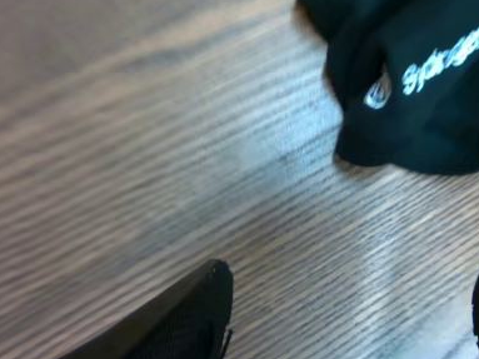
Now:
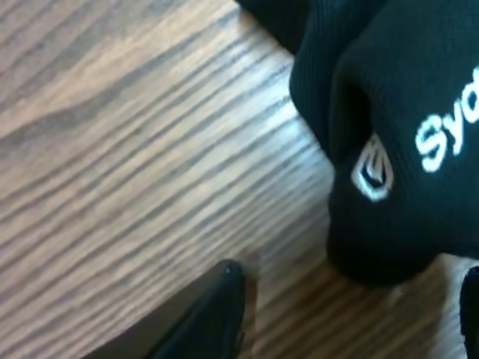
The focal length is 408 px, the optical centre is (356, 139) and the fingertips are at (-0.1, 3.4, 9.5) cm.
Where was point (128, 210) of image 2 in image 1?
[206, 118]
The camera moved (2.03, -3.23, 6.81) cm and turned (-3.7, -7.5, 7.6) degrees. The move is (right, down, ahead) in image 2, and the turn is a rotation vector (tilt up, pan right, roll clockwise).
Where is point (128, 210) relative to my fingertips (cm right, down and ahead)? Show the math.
Same point in image 1: (206, 118)
Lens distortion: small
Without the rotation = (206, 118) rotated by (3.7, 7.5, -7.6) degrees = (260, 109)
Disparity in x = 260 - 128 = 132 px
Pixels from centre = 260 - 356 = -96 px
Depth = (focal length * move right - pixels from centre * move ahead) / disparity = (408 * 2.03 - (-96) * 6.81) / 132 = (828.24 - (-653.76)) / 132 = 1482 / 132 = 11.2 cm
Right of the camera = (x - centre x) * depth / focal length = (128 - 356) * 11.2 / 408 = -6.3 cm
Down from the camera = (y - centre y) * depth / focal length = (210 - 139) * 11.2 / 408 = 1.9 cm
Offset = (right, down, depth) - fingertips = (-6.3, 1.9, 11.2) - (-0.1, 3.4, 9.5) = (-6.2, -1.5, 1.7) cm
Between the fingers? no
